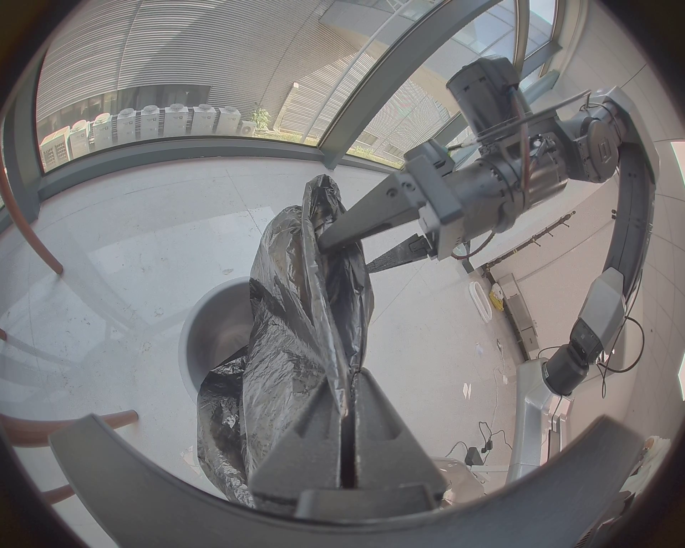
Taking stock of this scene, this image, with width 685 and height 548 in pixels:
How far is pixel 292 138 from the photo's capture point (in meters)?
0.876

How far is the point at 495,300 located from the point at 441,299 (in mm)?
2049

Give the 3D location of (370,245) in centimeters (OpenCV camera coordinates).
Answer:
(14.0, -15.1, 94.9)

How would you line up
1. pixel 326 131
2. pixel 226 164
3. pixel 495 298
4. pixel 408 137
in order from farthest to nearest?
pixel 495 298, pixel 408 137, pixel 326 131, pixel 226 164

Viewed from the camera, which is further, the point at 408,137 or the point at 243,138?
the point at 408,137

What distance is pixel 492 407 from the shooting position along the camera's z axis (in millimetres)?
1064

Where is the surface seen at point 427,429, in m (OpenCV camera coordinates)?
(0.362, 0.668, 0.616)

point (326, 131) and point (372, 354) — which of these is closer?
point (372, 354)

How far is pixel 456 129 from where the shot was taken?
1.581 meters

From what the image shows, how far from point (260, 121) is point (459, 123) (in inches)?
84.54

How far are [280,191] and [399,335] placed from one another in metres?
0.815

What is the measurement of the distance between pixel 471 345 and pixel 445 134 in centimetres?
222.2

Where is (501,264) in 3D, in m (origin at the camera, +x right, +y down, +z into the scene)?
(2.688, -0.170, 2.565)

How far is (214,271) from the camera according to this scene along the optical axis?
1.479ft

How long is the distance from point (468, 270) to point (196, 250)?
97.04 inches

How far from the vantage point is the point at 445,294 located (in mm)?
1275

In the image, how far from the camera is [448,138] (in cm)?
167.5

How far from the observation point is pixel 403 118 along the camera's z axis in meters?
1.198

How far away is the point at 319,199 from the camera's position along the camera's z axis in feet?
0.404

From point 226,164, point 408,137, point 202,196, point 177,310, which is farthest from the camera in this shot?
point 408,137

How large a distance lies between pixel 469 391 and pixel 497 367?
0.938 meters

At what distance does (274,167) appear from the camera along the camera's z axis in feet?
2.609

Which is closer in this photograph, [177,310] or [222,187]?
[177,310]
